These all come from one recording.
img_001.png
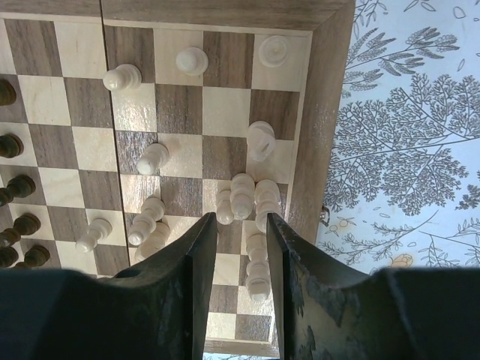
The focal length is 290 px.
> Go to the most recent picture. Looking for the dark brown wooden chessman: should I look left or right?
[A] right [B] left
[B] left
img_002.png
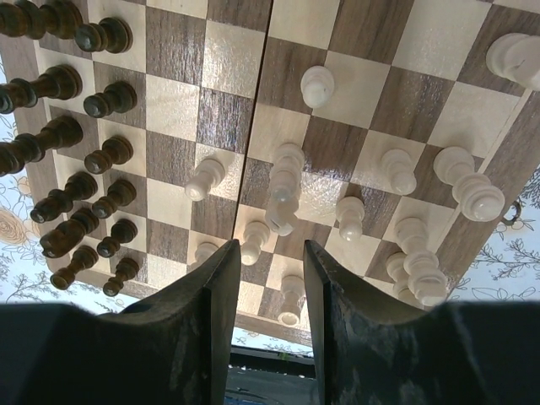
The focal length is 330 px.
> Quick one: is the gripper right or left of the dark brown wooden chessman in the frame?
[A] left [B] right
[B] right
